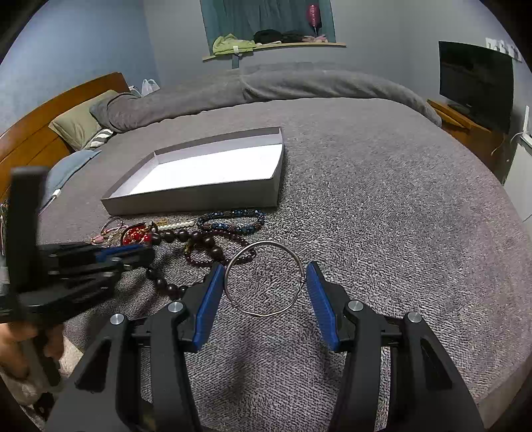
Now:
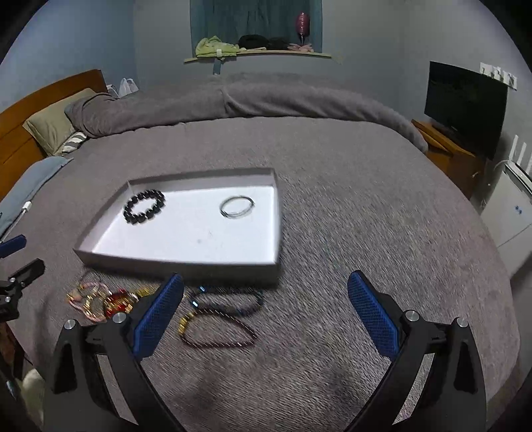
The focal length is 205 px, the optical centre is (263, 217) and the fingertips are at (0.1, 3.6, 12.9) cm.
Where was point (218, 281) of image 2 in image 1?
[224, 208]
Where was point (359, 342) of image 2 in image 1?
[361, 263]
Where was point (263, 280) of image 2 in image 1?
[265, 205]
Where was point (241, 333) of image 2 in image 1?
[241, 250]
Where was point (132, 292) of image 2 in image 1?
[149, 225]
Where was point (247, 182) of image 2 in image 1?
[259, 142]
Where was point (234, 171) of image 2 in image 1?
[246, 133]
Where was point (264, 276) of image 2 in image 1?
[266, 201]
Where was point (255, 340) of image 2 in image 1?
[253, 256]
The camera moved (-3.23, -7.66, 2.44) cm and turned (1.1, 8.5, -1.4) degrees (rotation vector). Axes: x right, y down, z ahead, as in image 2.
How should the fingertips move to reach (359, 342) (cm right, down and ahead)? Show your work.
In image 1: (361, 263)
Lens distortion: too large to triangulate
Depth: about 15.8 cm
Right of the camera: about 9.5 cm
Down from the camera: about 12.3 cm
From the fingertips = (right, down, depth) - fingertips = (9.5, 12.3, 15.8) - (0.1, 3.6, 12.9) = (9.4, 8.7, 2.9) cm
Between the fingers? no
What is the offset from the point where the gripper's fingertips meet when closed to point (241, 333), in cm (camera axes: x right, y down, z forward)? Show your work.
In image 1: (241, 250)
Lens distortion: too large to triangulate
Depth: about 17.5 cm
Right of the camera: about -2.1 cm
Down from the camera: about 11.2 cm
From the fingertips = (right, down, depth) - fingertips = (-2.1, 11.2, 17.5) - (0.1, 3.6, 12.9) = (-2.2, 7.6, 4.6) cm
Between the fingers? no
